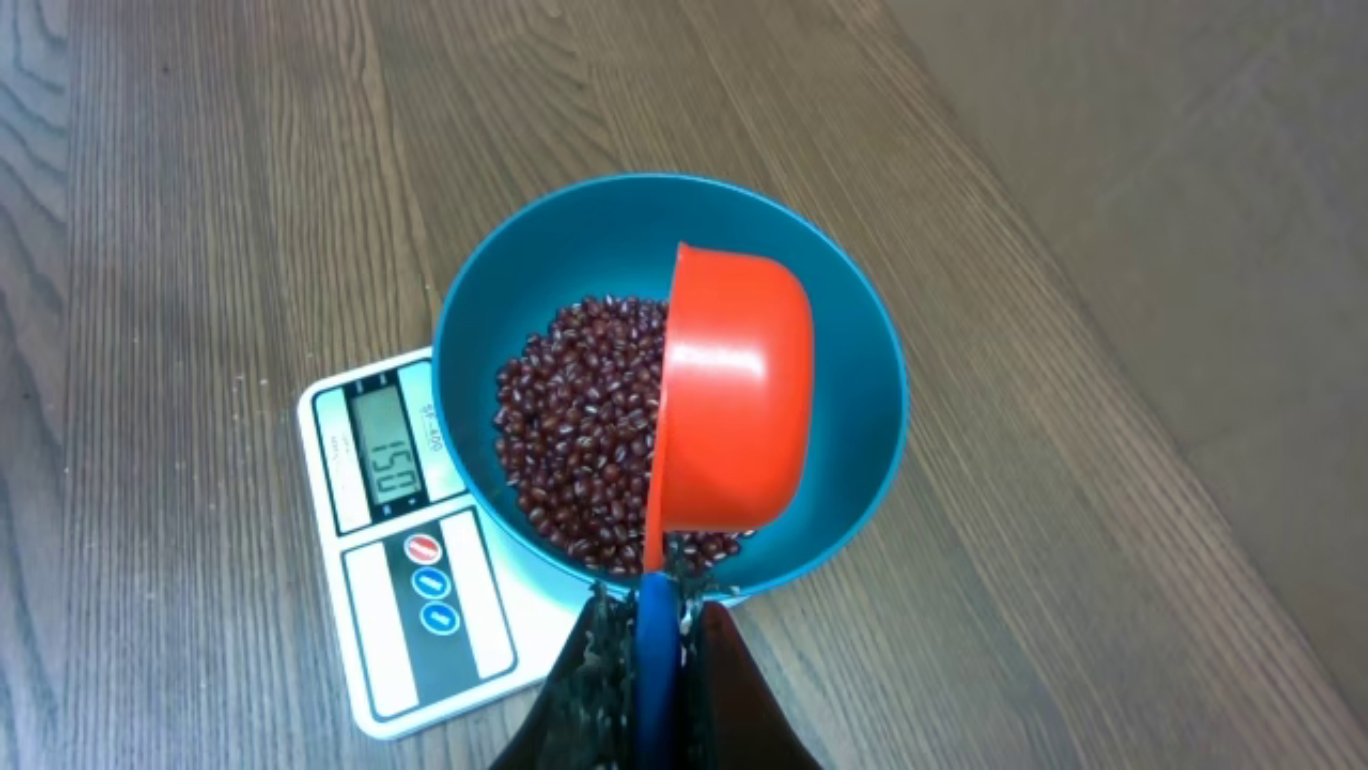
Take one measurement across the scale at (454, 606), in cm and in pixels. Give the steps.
Real size: about 15.3 cm
Opposite edges: (379, 361), (486, 702)
Size in the image = sqrt((486 - 379)^2 + (702 - 361)^2) = 357 px
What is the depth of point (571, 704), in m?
0.064
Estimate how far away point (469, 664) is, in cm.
26.2
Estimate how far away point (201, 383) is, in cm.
31.4
